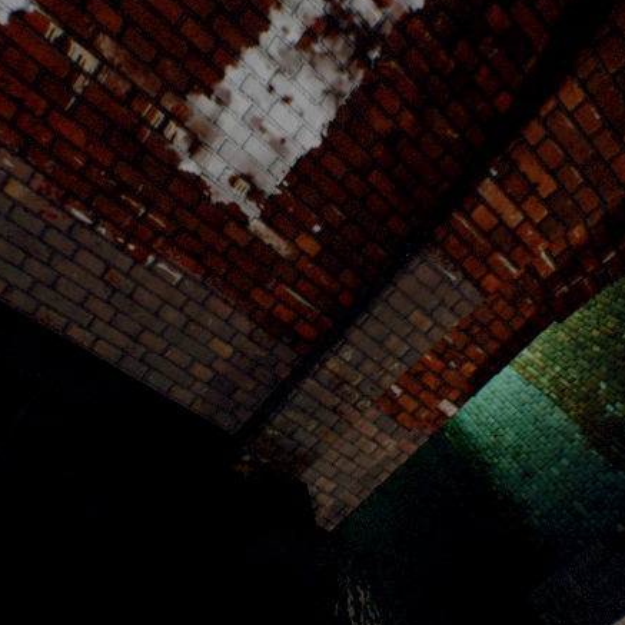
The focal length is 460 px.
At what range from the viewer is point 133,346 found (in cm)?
239

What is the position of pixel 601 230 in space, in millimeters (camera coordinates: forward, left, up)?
(2494, -1503, 418)

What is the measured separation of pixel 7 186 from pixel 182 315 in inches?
37.8

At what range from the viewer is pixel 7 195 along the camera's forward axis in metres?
2.02

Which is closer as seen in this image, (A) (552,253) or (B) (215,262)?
(B) (215,262)

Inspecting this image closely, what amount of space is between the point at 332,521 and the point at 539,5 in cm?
317

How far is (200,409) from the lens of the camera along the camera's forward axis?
2.61 metres

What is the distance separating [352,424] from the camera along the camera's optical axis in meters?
2.72

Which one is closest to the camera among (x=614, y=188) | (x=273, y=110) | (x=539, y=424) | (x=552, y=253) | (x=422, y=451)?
(x=273, y=110)

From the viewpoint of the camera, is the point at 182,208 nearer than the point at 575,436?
Yes

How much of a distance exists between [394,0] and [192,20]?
0.86 m

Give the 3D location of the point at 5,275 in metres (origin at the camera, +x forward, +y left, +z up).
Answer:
(2.14, 1.48, 0.17)

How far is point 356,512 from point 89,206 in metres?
4.36

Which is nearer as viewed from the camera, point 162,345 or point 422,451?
point 162,345

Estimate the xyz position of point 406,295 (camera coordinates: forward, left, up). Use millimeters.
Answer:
(2345, -470, 80)

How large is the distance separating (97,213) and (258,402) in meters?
1.32

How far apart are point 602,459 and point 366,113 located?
5.88 meters

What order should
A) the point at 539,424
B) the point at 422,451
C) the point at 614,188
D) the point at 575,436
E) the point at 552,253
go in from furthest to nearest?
the point at 422,451, the point at 539,424, the point at 575,436, the point at 552,253, the point at 614,188

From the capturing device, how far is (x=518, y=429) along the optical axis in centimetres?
719

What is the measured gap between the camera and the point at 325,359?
2414mm

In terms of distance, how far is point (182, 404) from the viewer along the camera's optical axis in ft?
8.44

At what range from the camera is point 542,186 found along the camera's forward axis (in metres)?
2.20

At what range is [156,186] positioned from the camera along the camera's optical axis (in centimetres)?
212
